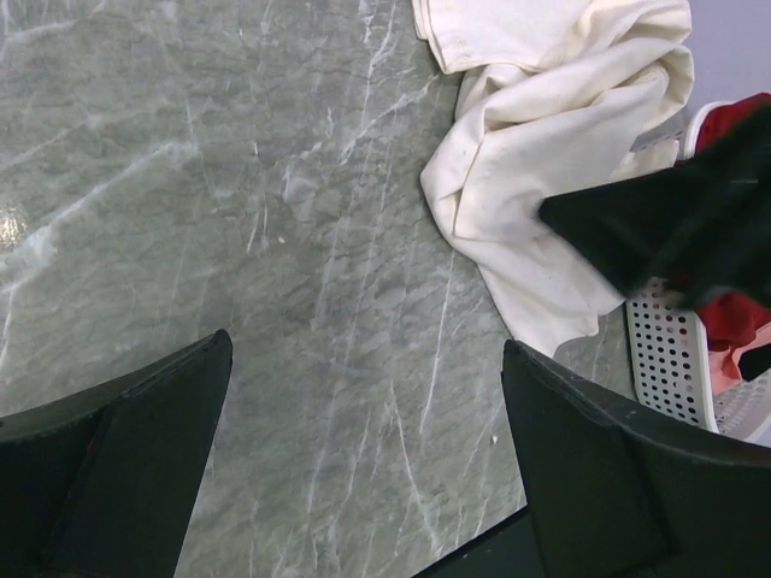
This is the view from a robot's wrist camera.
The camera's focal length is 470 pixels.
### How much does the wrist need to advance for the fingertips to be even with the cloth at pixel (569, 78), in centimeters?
23.9

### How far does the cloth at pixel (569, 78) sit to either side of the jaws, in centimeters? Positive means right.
13.0

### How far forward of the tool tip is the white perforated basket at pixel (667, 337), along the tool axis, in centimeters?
18.3

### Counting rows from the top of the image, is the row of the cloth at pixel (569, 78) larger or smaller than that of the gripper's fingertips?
smaller

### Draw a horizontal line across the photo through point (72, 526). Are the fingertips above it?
yes

